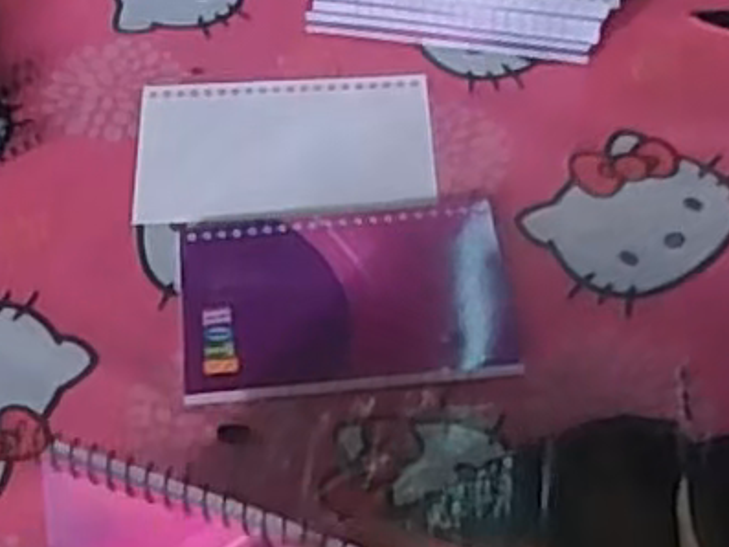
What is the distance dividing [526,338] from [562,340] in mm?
14

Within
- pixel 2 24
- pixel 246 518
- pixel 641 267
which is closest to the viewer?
pixel 246 518

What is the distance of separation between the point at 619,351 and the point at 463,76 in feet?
0.512

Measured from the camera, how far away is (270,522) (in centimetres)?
35.7

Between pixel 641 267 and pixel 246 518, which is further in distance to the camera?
pixel 641 267

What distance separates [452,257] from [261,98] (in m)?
0.123

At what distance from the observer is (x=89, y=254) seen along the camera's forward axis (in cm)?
51.0

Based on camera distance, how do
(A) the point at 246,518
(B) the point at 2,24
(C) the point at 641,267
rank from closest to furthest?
(A) the point at 246,518 < (C) the point at 641,267 < (B) the point at 2,24

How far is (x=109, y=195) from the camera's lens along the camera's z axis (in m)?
0.529

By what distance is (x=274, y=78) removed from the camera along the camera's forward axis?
0.568 m

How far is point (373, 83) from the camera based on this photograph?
1.847 feet

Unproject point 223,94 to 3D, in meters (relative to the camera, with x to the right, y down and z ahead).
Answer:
(-0.066, -0.083, 0.561)

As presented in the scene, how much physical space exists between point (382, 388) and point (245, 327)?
5.9 cm

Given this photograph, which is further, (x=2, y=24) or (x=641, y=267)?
(x=2, y=24)

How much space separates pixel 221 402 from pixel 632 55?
10.07 inches

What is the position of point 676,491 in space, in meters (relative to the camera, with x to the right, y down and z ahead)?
(0.111, 0.078, 0.453)

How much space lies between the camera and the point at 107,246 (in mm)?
512

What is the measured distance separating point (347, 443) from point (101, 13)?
10.30 inches

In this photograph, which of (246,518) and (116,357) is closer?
(246,518)

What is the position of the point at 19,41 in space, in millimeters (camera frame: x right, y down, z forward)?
(-167, -112, 573)

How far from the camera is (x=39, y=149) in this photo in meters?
0.542

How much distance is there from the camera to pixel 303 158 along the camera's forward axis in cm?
53.8

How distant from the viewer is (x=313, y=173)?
1.747 ft
